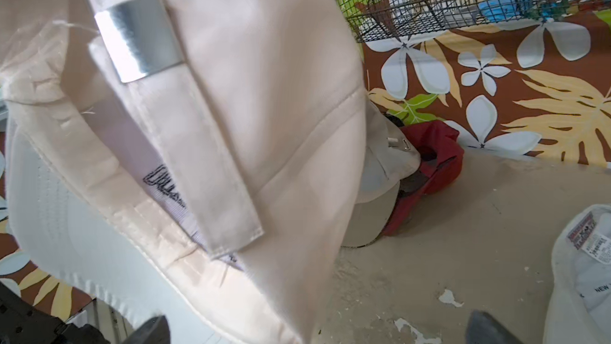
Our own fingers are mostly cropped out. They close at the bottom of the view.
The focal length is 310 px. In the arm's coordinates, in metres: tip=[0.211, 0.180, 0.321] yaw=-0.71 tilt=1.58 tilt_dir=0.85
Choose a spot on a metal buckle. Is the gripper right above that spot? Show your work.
Metal buckle: at (137, 39)
Going straight down, the gripper lands: below the image
Gap right in the image ~ -0.035 m
Gap up in the image ~ 0.048 m
Image right, in the arm's axes = (cos(yaw), sin(yaw)) = (cos(-0.71), sin(-0.71)) = (0.758, -0.652)
Image up, in the arm's axes = (-sin(yaw), cos(yaw)) = (0.652, 0.758)
Move = gap right * image right + gap up * image up = -0.035 * (0.758, -0.652) + 0.048 * (0.652, 0.758) = (0.005, 0.059) m
Goal = tip + move = (0.211, 0.180) + (0.005, 0.059) = (0.216, 0.239) m
Distance to move = sqrt(0.005**2 + 0.059**2) = 0.059 m
Lined up (within 0.02 m)? 0.059 >= 0.02, so no
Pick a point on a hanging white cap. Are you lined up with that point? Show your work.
Hanging white cap: at (249, 82)
Going straight down, the gripper lands: below the image
Gap right in the image ~ -0.005 m
Gap up in the image ~ 0.054 m
Image right, in the arm's axes = (cos(yaw), sin(yaw)) = (cos(-0.71), sin(-0.71)) = (0.758, -0.652)
Image up, in the arm's axes = (-sin(yaw), cos(yaw)) = (0.652, 0.758)
Move = gap right * image right + gap up * image up = -0.005 * (0.758, -0.652) + 0.054 * (0.652, 0.758) = (0.031, 0.044) m
Goal = tip + move = (0.211, 0.180) + (0.031, 0.044) = (0.242, 0.224) m
Distance to move = sqrt(0.031**2 + 0.044**2) = 0.054 m
Lined up (within 0.02 m)? 0.054 >= 0.02, so no
